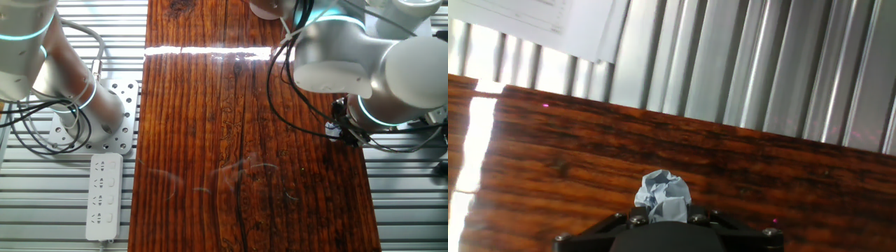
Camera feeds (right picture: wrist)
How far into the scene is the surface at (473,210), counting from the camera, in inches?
Approximately 13.6 in
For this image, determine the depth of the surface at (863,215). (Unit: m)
Approximately 0.313 m
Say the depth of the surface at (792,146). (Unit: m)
Approximately 0.315 m
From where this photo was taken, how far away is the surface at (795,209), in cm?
Approximately 31.8 cm
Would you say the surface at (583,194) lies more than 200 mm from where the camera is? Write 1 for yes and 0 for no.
1
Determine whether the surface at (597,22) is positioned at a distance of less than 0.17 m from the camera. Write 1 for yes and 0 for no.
0
